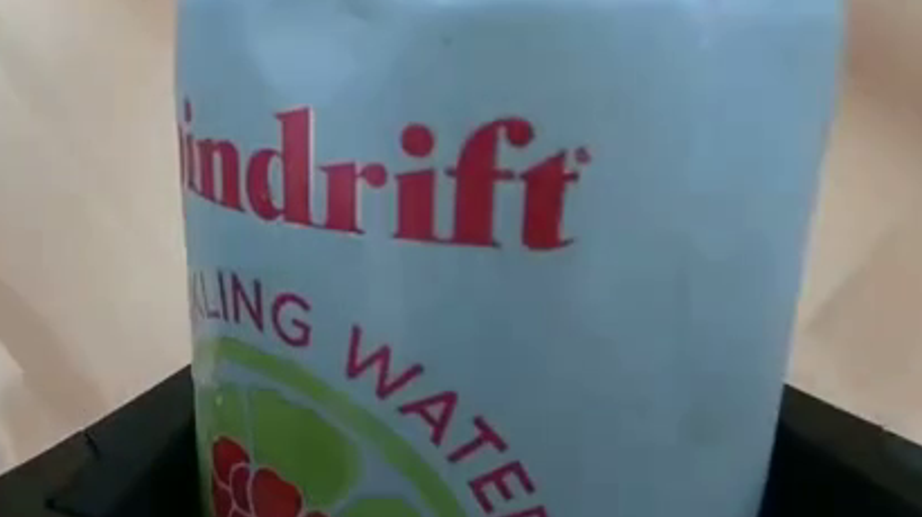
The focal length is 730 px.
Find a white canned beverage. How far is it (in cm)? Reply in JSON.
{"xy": [509, 28], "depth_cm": 5.4}
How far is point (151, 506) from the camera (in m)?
0.069
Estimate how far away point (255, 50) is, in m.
0.061
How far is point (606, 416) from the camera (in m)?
0.063
